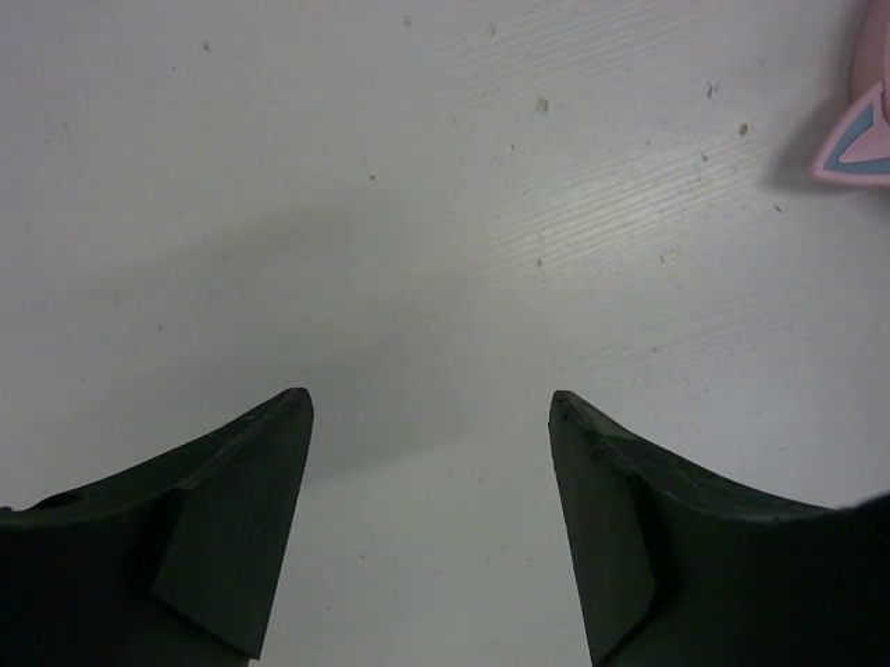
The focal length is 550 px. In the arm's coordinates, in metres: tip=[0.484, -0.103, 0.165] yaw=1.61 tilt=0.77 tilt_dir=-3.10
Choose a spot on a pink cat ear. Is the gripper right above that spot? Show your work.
Pink cat ear: pixel (854, 153)
Spot straight below the gripper: (438, 328)
Gap right in the image ≈ 0.210 m
Gap up in the image ≈ 0.088 m
Image right, in the arm's axes = (cos(yaw), sin(yaw)) = (cos(1.61), sin(1.61)) = (-0.039, 0.999)
Image up, in the arm's axes = (-sin(yaw), cos(yaw)) = (-0.999, -0.039)
Move = gap right × image right + gap up × image up = 0.210 × (-0.039, 0.999) + 0.088 × (-0.999, -0.039) = (-0.096, 0.206) m
New position = tip + move = (0.484, -0.103) + (-0.096, 0.206) = (0.388, 0.103) m
Distance to move = √((-0.096)² + 0.206²) = 0.227 m
Lined up (within 0.02 m)? 0.227 ≥ 0.02, so no
